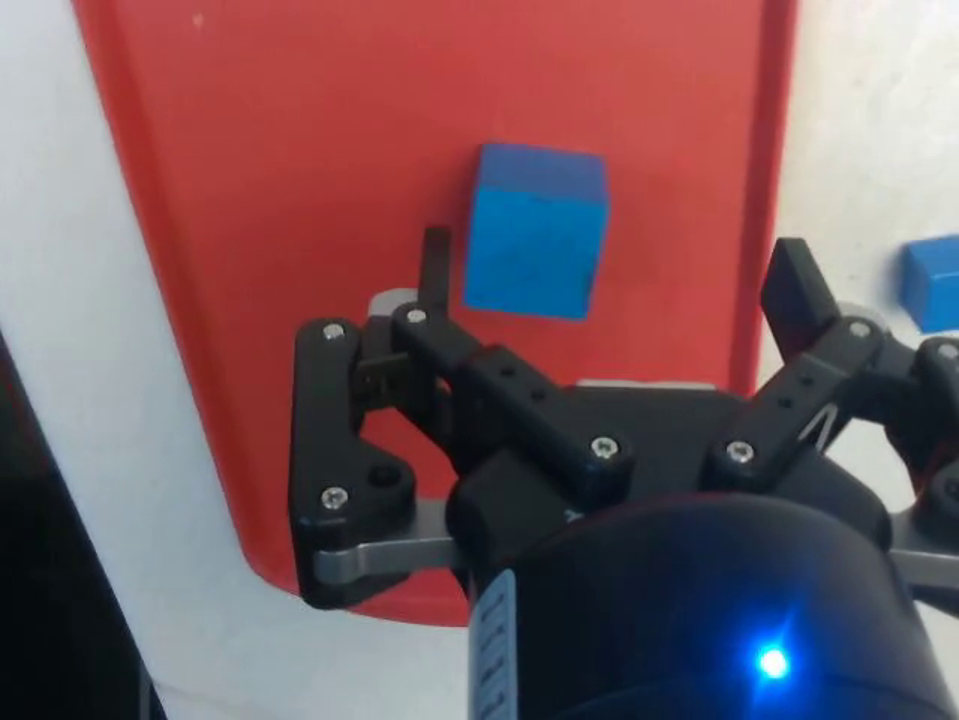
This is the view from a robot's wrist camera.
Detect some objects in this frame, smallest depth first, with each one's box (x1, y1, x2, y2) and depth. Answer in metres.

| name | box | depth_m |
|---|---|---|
| blue cube | [465, 144, 610, 320] | 0.307 |
| red tray | [75, 0, 796, 591] | 0.374 |

